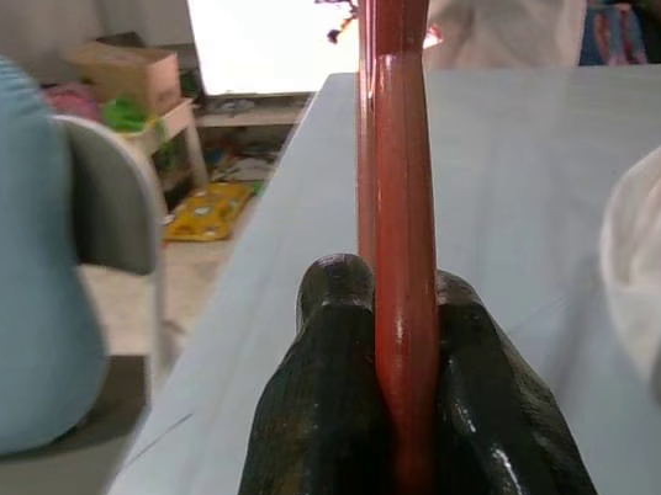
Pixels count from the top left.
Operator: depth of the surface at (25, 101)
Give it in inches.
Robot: Around 23.7 in
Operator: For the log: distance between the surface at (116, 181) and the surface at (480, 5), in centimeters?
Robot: Around 77.8 cm
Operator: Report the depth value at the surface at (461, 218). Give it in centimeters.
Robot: Around 36.5 cm
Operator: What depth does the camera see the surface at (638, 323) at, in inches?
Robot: Around 8.9 in
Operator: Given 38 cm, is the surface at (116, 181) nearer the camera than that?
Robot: No
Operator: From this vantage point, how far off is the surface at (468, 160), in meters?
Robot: Around 0.457 m
